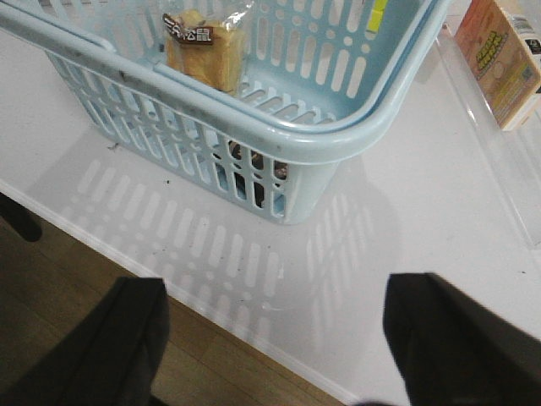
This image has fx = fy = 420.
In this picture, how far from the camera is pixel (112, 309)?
9.4 centimeters, roughly.
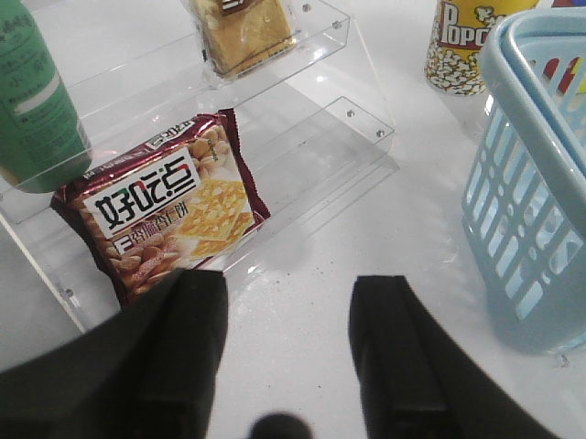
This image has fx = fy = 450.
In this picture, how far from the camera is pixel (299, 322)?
37.6 centimeters, roughly.
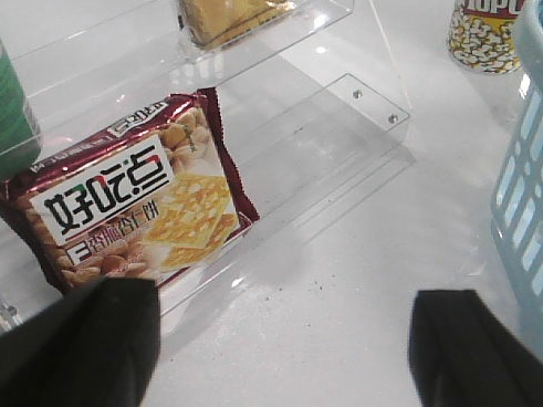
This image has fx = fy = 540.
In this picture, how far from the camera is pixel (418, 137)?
49.8 centimeters, roughly.
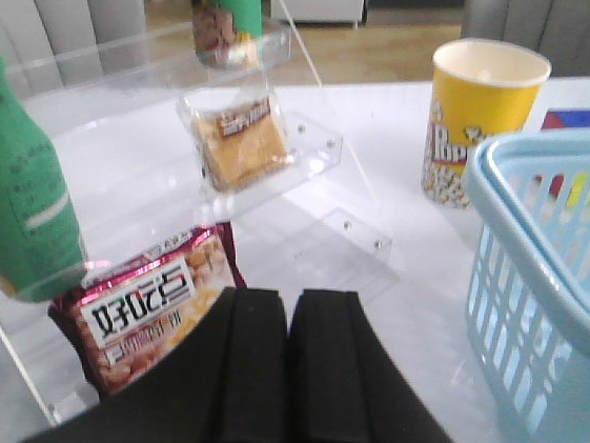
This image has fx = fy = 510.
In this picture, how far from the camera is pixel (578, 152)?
41.9 centimeters, roughly.
